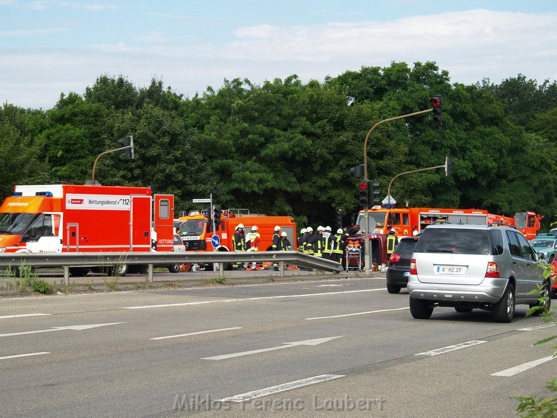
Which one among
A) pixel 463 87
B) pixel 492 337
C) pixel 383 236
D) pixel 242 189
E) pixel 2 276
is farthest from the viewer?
pixel 463 87

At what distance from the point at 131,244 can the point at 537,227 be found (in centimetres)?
4878

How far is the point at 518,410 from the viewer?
4.41 metres

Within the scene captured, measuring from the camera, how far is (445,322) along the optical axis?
1424 centimetres

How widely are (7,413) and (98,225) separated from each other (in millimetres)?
20672

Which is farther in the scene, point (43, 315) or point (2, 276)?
point (2, 276)

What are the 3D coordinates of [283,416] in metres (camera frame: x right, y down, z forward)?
(0.04, 1.62, 6.30)

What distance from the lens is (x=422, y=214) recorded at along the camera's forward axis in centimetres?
4775

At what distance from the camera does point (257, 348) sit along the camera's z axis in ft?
33.6

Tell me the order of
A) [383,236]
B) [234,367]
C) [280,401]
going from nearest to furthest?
[280,401] → [234,367] → [383,236]

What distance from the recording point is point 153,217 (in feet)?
99.1

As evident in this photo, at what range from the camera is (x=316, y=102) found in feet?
202

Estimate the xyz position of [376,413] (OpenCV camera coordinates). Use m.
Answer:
(0.78, 1.64, 6.46)

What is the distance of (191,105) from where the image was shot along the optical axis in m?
60.7

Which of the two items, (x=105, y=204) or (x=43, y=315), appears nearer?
(x=43, y=315)

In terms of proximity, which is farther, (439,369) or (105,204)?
(105,204)

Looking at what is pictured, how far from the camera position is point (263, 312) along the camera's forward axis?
15234 mm

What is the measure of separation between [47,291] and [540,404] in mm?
15579

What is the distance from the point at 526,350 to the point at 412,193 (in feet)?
168

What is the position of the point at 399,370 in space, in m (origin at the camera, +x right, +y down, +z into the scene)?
(1.30, 1.73, 8.64)

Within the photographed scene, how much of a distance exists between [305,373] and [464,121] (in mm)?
63391

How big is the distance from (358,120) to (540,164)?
2308 centimetres

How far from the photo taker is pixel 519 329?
13297 mm
